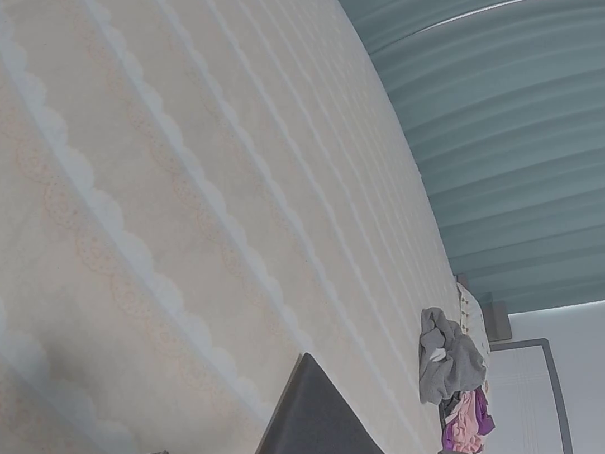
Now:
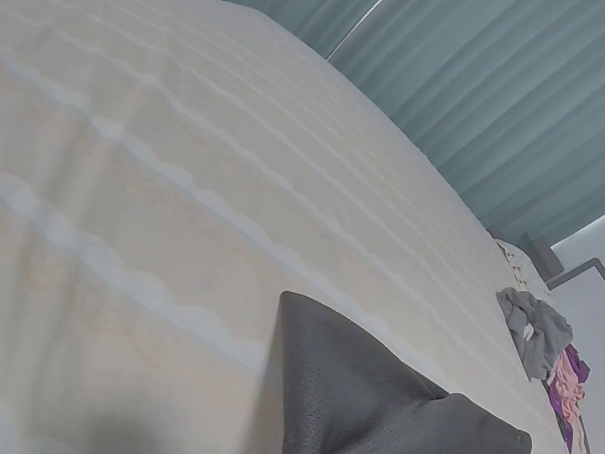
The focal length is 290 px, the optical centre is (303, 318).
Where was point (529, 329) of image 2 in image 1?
[441, 352]
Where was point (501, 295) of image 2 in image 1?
[426, 313]
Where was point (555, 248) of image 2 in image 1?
[511, 317]
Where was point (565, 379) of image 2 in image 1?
[464, 424]
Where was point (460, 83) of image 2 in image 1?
[483, 127]
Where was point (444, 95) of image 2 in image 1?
[463, 131]
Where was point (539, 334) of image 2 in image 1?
[449, 360]
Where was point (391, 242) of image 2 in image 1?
[295, 167]
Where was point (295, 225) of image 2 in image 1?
[178, 85]
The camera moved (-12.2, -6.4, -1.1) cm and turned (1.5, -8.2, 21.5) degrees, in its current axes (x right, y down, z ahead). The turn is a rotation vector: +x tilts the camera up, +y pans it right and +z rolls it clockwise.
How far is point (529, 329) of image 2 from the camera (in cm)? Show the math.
Match in image 1: (441, 352)
Lens distortion: too large to triangulate
Depth ≈ 53.9 cm
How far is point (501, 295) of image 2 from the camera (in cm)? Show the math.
Match in image 1: (426, 313)
Lens distortion: too large to triangulate
Depth ≈ 61.0 cm
